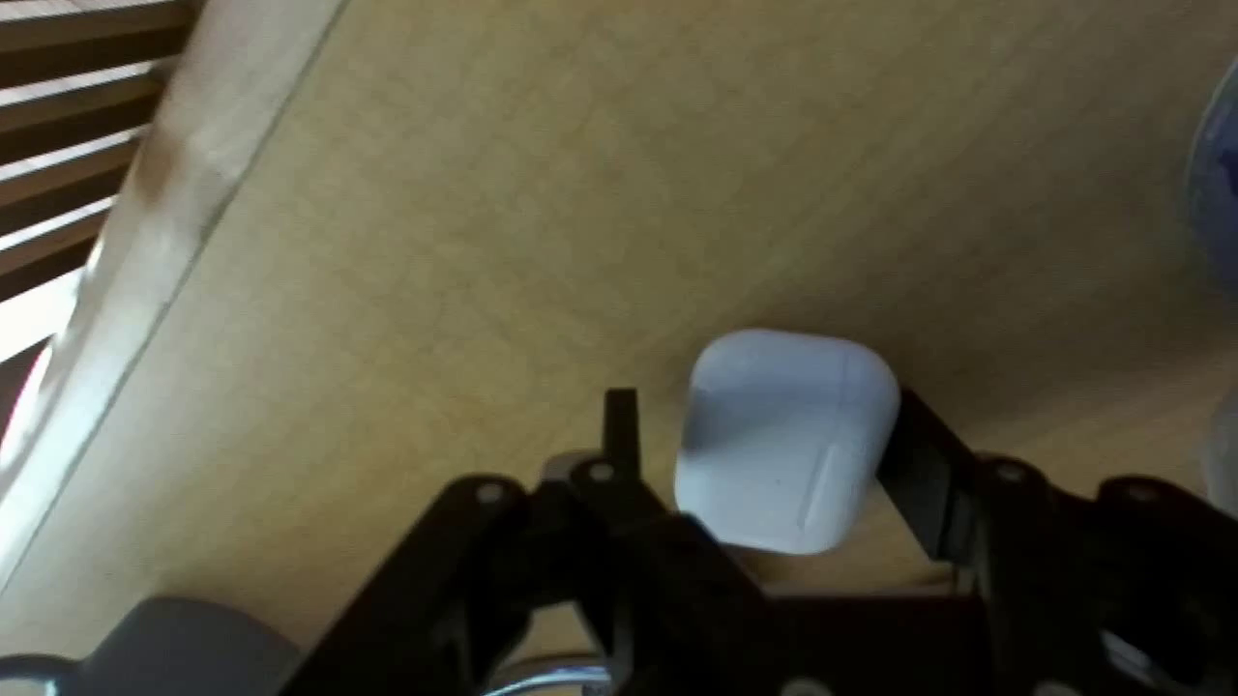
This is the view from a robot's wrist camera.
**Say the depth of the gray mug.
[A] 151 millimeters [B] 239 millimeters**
[B] 239 millimeters

